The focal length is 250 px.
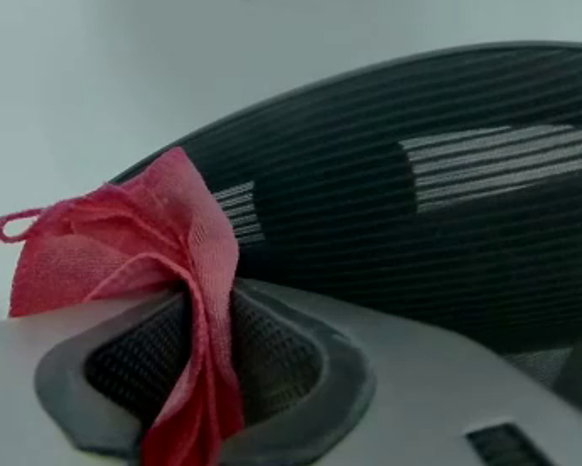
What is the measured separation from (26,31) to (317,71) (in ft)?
1.20

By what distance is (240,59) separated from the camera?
164mm

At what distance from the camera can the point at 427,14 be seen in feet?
0.45

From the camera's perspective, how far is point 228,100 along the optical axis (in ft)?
0.60

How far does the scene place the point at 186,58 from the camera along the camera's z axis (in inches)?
6.46

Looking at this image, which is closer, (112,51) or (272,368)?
(272,368)

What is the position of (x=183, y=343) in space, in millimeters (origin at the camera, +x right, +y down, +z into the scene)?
(-43, 49, 104)

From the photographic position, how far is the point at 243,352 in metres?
0.11

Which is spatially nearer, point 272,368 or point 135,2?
point 272,368

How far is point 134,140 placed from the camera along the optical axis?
21.2cm

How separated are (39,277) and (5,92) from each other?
1.232 feet

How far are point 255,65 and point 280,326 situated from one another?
17.7 cm

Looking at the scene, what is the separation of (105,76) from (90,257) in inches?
8.13

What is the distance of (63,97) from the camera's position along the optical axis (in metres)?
0.19

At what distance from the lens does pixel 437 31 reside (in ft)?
0.47

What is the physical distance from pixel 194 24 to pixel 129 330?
0.21m

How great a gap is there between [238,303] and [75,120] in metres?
0.29

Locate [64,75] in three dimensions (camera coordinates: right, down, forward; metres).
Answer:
(-0.247, -0.164, 0.171)

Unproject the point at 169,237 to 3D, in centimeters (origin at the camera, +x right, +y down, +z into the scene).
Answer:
(-4.8, 0.4, 9.7)

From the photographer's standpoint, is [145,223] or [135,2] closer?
[145,223]

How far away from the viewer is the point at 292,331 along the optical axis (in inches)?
3.30
